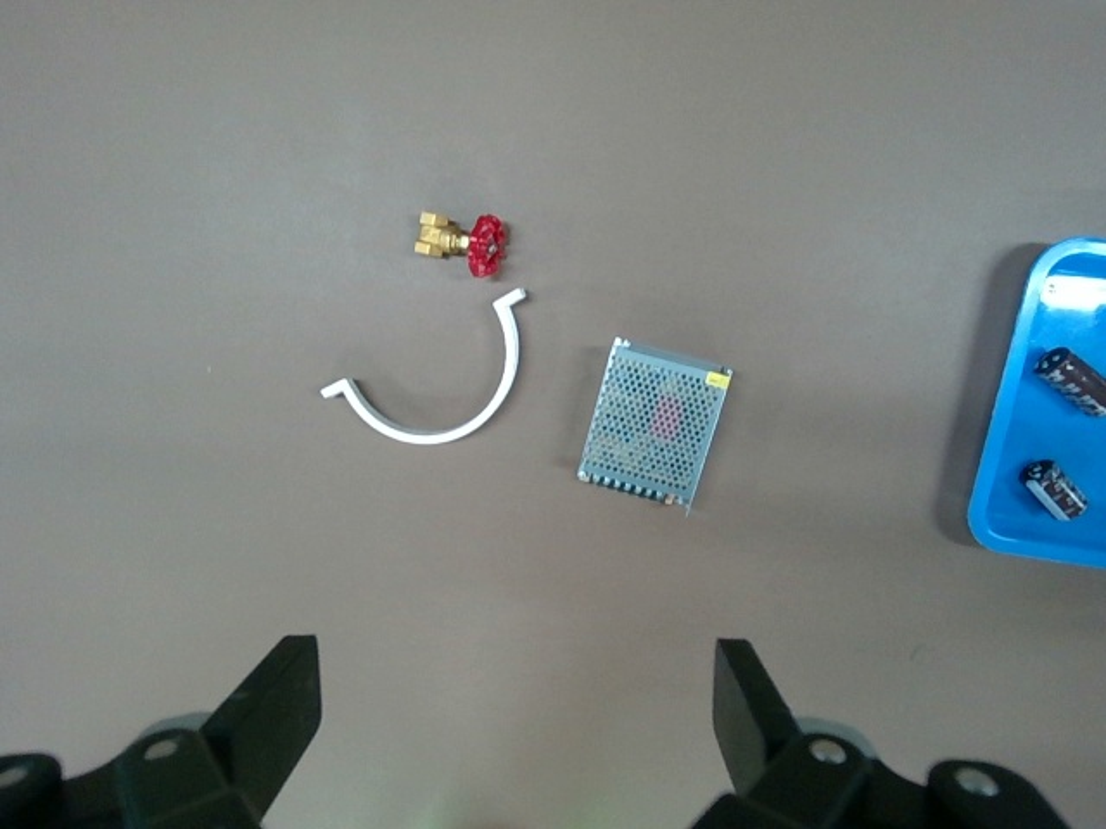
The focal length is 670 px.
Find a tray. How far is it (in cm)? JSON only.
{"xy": [1039, 423], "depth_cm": 57.2}
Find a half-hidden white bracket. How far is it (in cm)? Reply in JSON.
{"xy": [348, 389], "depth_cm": 58.5}
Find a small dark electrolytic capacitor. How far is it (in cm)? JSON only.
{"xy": [1058, 493], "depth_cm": 55.6}
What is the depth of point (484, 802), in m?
0.672
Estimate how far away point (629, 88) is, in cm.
55.0
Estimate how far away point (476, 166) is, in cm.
56.8
